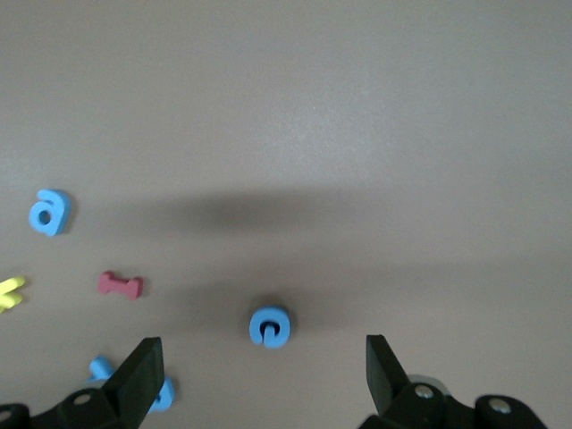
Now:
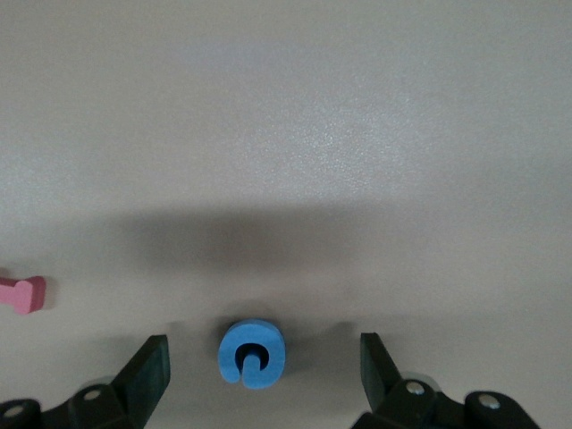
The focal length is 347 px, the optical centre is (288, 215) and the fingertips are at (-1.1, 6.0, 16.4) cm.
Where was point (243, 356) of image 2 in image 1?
[264, 328]
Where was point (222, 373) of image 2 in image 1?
[252, 337]
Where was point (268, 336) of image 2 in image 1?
[280, 316]
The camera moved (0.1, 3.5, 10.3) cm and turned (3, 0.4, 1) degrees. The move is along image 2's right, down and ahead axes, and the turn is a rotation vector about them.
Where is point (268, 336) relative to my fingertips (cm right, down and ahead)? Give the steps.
Match in image 1: (280, 316)
Lens distortion: small, but the shift is too small to rely on once the turn is undone
Depth by eye ≈ 15.3 cm
Right of the camera = (x − centre x) × depth ÷ focal length = (268 − 288) × 15.3 ÷ 347 = -0.9 cm
Down from the camera = (y − centre y) × depth ÷ focal length = (336 − 215) × 15.3 ÷ 347 = 5.3 cm
Offset = (right, down, depth) − fingertips = (-0.9, 5.3, 15.3) − (-1.1, 6.0, 16.4) = (0.2, -0.7, -1.1) cm
Between the fingers? yes
